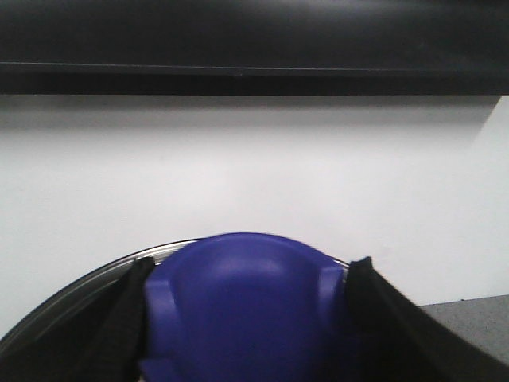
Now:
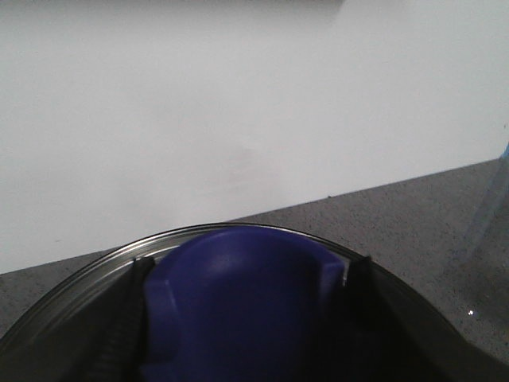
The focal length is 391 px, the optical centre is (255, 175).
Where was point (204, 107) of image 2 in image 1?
[356, 212]
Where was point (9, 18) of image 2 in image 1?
[233, 149]
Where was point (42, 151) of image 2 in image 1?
hidden
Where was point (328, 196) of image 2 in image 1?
[462, 300]
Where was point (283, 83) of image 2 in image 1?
[425, 194]
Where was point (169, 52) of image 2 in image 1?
[335, 170]
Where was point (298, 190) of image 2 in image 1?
[432, 290]
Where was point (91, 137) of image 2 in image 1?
[268, 232]
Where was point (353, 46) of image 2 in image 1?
[492, 164]
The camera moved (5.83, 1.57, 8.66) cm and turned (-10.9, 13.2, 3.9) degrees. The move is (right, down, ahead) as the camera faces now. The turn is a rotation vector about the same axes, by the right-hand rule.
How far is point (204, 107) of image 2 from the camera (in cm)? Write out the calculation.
Same point in image 1: (356, 212)
Lens distortion: small
Corrected for the turn = (356, 212) rotated by (10.9, -13.2, -3.9) degrees = (263, 133)
Parallax in x = 263 - 204 = 59 px
Pixels from centre = 263 - 255 = 8 px
Depth = (focal length * move right - pixels from centre * move ahead) / parallax = (391 * 5.83 - 8 * 8.66) / 59 = (2279.53 - 69.28) / 59 = 2210.25 / 59 = 37.5 cm
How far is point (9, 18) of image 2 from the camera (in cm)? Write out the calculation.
Same point in image 1: (233, 149)
Lens distortion: small
Corrected for the turn = (233, 149) rotated by (10.9, -13.2, -3.9) degrees = (133, 74)
Parallax in x = 133 - 9 = 124 px
Pixels from centre = 133 - 255 = -122 px
Depth = (focal length * move right - pixels from centre * move ahead) / parallax = (391 * 5.83 - (-122) * 8.66) / 124 = (2279.53 - (-1056.52)) / 124 = 3336.05 / 124 = 26.9 cm
